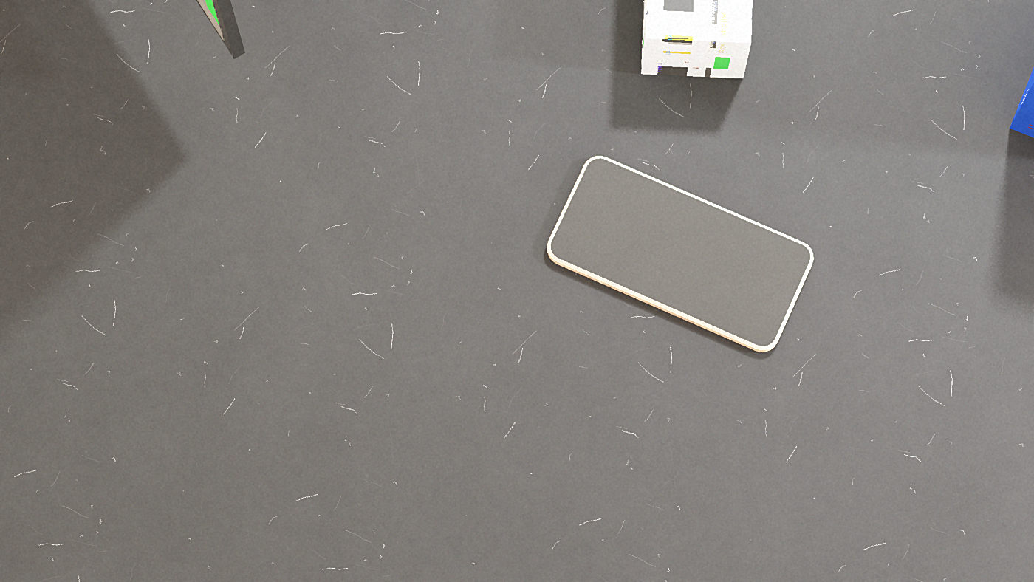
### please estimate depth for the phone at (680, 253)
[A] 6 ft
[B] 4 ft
[A]

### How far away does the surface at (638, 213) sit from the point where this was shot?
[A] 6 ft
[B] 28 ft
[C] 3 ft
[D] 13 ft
[A]

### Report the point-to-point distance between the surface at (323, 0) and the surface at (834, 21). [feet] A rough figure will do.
1 ft

